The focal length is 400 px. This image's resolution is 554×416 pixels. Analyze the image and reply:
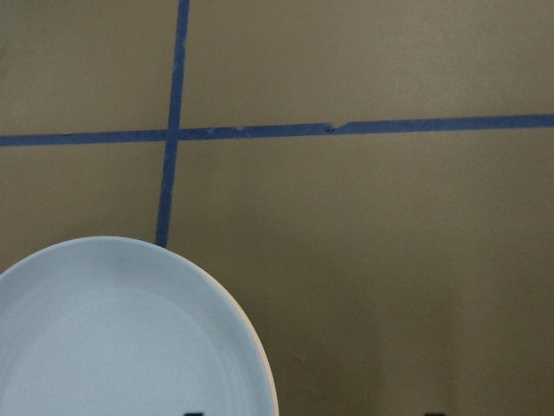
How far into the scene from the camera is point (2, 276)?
0.26 meters

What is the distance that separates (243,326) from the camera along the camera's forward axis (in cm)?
24.5

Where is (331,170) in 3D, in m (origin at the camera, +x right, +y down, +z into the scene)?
(0.040, -0.027, 0.299)

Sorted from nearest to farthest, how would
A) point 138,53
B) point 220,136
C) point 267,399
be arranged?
point 267,399 → point 220,136 → point 138,53

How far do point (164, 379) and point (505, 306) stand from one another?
229 mm

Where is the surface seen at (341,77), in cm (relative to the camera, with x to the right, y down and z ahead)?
(5.0, -10.2, 31.6)

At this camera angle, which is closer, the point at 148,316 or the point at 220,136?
the point at 148,316

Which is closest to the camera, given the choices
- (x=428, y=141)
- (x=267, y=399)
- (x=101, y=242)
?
(x=267, y=399)

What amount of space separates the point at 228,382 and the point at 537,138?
0.27 m

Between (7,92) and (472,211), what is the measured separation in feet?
1.32

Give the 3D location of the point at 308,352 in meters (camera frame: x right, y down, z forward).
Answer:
(0.021, 0.098, 0.271)

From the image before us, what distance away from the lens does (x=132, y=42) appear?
35.3 cm

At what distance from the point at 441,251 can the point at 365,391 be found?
0.10 meters

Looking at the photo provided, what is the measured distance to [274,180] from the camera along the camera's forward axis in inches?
11.94

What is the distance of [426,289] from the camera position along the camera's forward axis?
0.27 meters

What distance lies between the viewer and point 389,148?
297mm

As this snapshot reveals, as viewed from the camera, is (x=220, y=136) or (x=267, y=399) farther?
(x=220, y=136)

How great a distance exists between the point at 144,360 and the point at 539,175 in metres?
0.30

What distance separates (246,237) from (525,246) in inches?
7.54

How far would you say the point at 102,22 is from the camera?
1.192 ft

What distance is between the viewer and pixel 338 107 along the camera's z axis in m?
0.31

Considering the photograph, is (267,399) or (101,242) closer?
(267,399)

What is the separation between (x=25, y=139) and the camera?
0.34 meters
